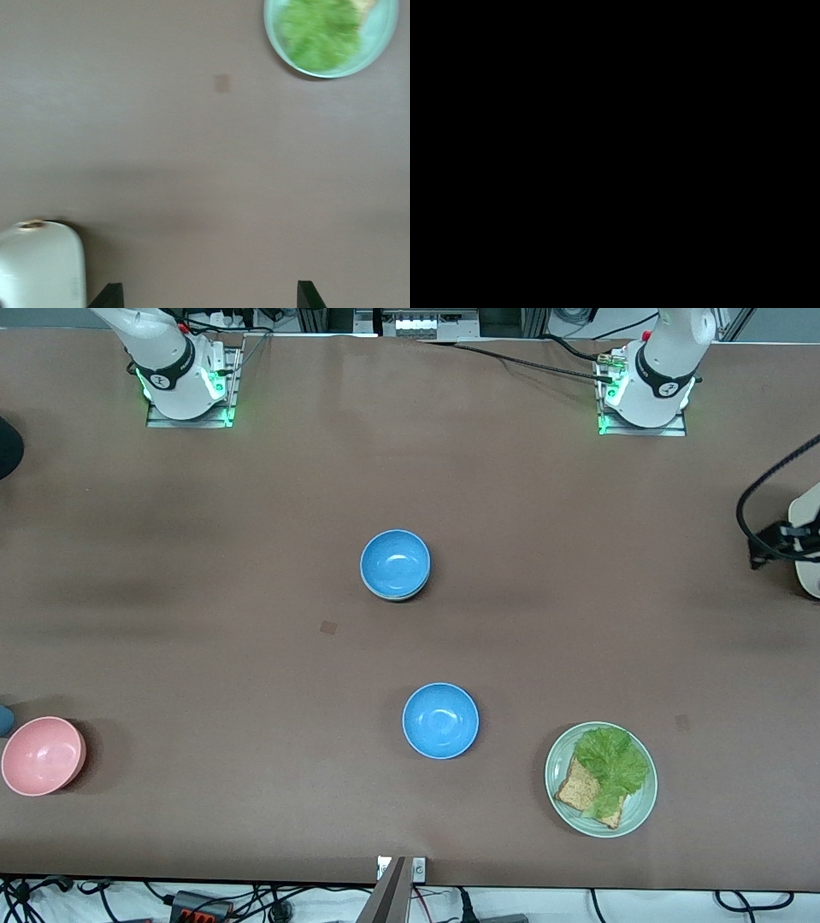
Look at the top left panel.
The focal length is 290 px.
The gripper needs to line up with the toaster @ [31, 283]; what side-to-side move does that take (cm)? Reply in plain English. Best guess: 28.1 cm to the left.
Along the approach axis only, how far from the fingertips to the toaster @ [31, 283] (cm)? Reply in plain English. 25.1 cm forward.
